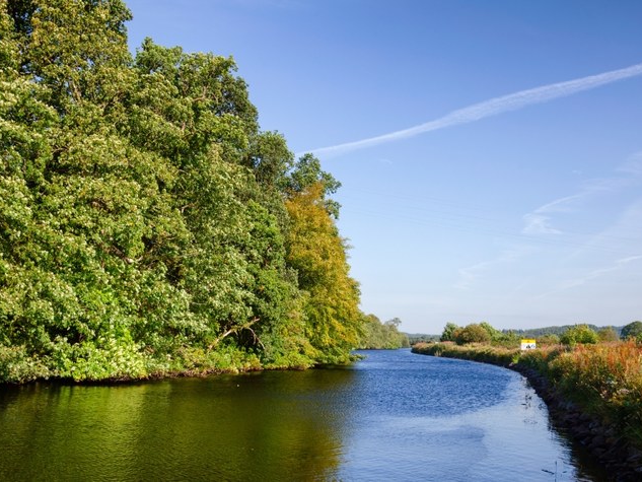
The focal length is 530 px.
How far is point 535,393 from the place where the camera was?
3836 centimetres

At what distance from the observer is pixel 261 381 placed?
39.8m

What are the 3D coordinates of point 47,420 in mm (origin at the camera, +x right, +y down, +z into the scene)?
(-10163, 6665, 19850)

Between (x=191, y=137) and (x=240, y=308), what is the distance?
1341 cm

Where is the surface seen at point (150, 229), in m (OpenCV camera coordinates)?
(-9.78, -0.64, 30.60)

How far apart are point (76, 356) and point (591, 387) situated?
2742 centimetres

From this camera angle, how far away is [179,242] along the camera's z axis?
33.8m

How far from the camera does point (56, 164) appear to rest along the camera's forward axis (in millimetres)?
27851

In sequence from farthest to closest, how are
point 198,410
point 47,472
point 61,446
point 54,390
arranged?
point 54,390 > point 198,410 > point 61,446 > point 47,472

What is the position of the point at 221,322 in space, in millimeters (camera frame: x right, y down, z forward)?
(-9094, 7428, 48664)

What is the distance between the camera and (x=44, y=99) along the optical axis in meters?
30.6

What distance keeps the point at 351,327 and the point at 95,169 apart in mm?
41681

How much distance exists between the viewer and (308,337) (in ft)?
198

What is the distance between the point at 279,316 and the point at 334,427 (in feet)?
90.2

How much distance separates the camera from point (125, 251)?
1164 inches

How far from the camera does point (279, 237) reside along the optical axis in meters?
48.9

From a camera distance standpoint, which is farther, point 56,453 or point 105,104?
point 105,104

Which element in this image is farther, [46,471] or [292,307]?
[292,307]

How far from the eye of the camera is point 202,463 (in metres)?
15.0

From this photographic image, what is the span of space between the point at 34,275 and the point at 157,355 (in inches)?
551

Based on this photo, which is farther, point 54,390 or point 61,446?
point 54,390

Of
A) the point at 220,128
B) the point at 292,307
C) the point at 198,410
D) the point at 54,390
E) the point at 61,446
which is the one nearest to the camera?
the point at 61,446

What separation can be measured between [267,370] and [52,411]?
30.3m
